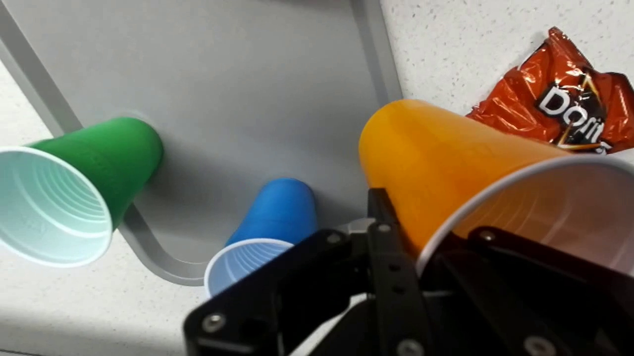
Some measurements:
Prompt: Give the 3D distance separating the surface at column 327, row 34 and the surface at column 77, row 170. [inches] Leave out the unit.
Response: 8.1

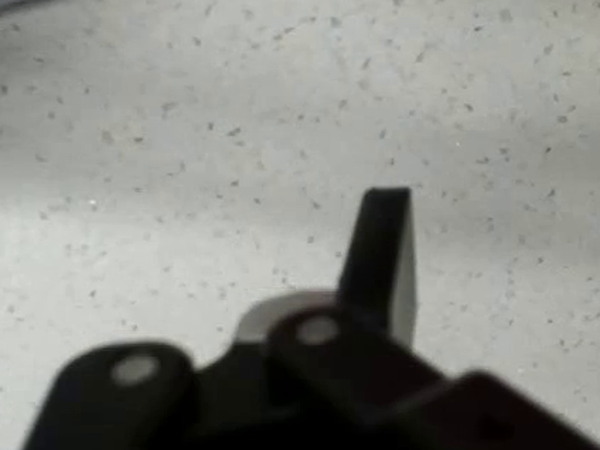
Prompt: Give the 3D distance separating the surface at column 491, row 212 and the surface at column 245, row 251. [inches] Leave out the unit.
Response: 3.2

